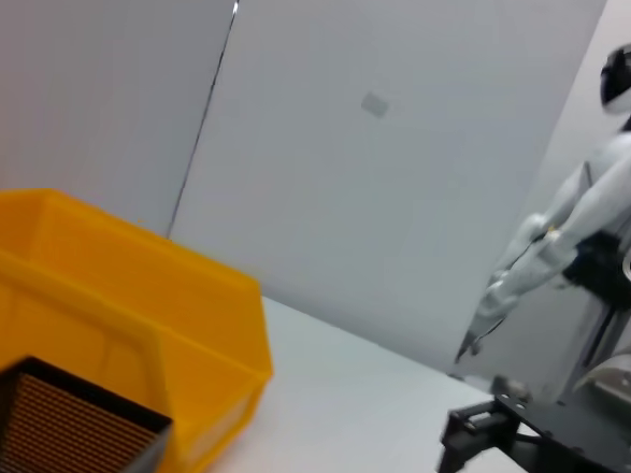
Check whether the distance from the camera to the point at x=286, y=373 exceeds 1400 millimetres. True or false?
false
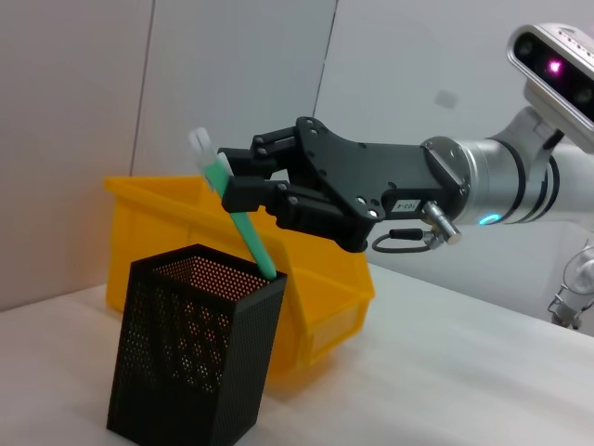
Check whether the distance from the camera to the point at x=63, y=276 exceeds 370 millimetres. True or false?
true
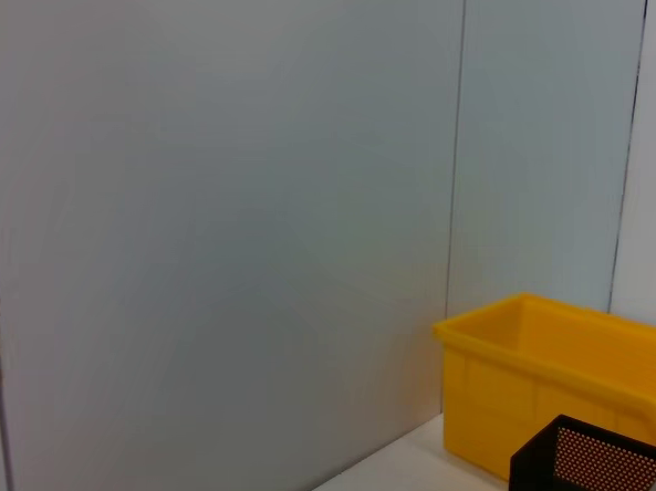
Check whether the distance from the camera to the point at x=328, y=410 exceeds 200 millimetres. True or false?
true
